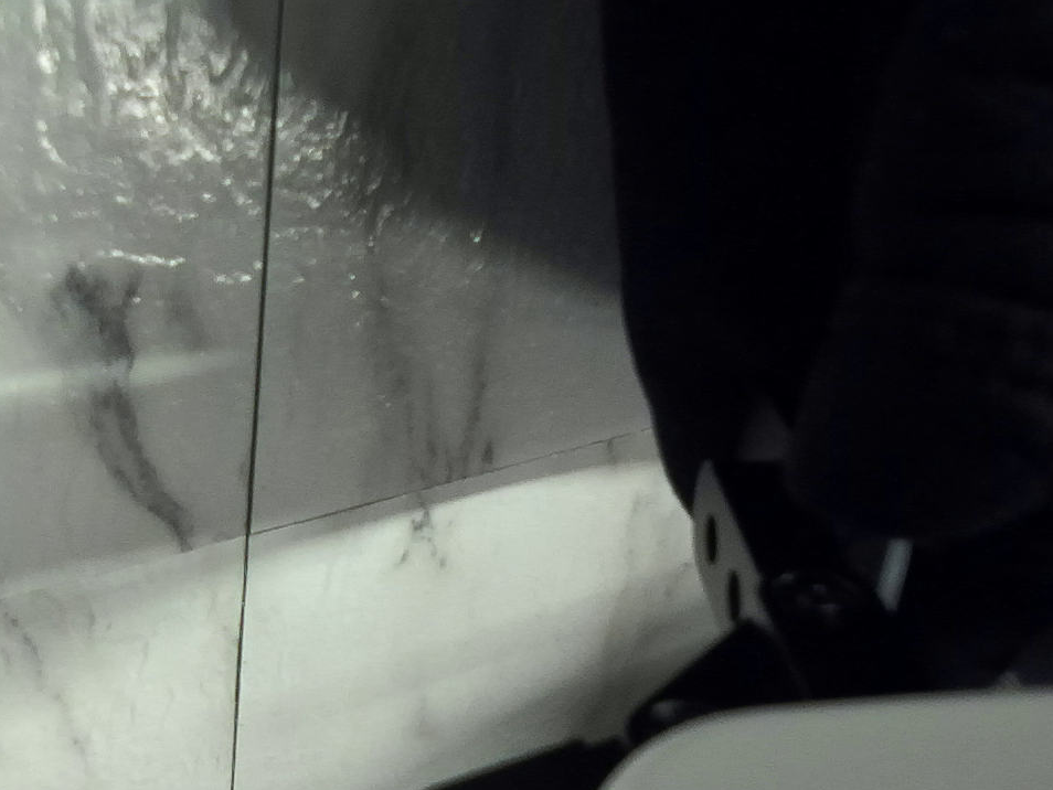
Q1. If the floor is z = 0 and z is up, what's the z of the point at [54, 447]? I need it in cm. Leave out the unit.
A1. 0.0

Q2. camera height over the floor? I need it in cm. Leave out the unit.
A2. 14.9

